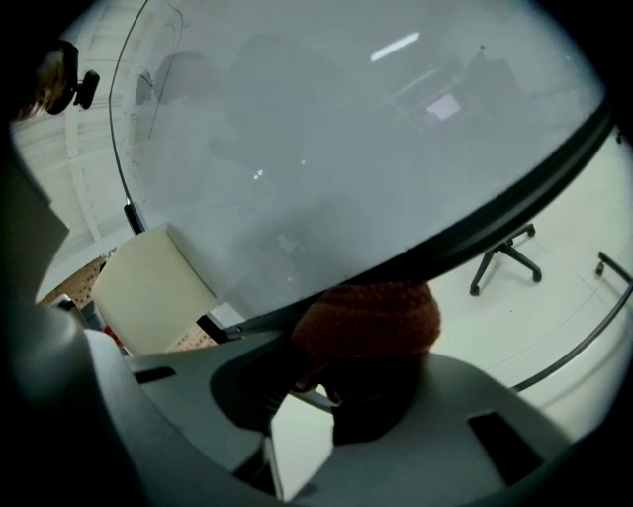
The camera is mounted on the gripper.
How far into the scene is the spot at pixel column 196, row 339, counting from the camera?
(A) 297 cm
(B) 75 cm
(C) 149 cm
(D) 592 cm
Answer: (C)
